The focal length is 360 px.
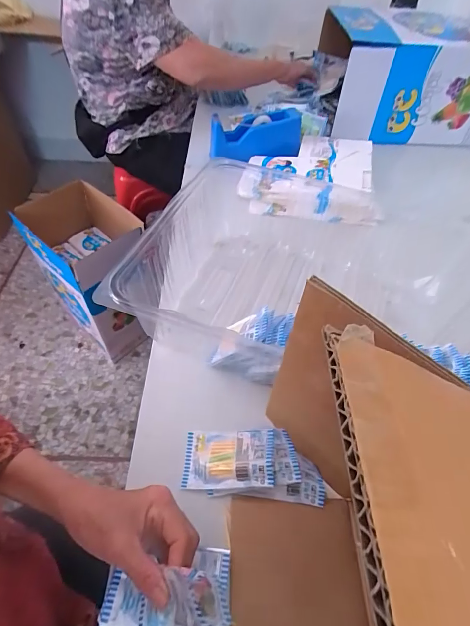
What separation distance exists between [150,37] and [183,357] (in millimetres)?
716

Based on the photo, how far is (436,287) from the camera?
0.586 metres

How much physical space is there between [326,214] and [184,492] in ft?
1.824

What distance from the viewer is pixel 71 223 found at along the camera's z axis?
1177 mm

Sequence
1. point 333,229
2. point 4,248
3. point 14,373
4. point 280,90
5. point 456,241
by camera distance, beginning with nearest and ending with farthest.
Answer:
point 456,241, point 333,229, point 280,90, point 14,373, point 4,248

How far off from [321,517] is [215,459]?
0.426ft

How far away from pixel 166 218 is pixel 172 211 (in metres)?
0.017

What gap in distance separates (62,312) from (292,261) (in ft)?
3.424

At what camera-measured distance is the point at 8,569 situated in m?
0.356

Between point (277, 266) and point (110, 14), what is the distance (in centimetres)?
65.3

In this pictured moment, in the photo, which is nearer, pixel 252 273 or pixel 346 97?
pixel 252 273

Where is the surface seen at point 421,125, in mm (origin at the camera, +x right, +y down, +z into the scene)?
(471, -474, 900)

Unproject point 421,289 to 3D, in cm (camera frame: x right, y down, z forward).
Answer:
(31.4, -3.9, 60.4)

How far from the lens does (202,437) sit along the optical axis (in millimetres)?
436

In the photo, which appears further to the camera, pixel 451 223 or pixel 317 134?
pixel 317 134

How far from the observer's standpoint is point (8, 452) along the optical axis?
34.8cm

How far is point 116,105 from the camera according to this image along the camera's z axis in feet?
3.072

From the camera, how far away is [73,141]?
1741 millimetres

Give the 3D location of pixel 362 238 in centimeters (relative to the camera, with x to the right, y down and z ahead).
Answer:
(23.2, -13.6, 65.1)

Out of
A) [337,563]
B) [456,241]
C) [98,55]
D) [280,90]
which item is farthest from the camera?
[280,90]

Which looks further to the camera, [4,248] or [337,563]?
[4,248]

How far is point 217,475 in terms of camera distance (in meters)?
0.400

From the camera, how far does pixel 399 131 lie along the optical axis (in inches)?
36.04
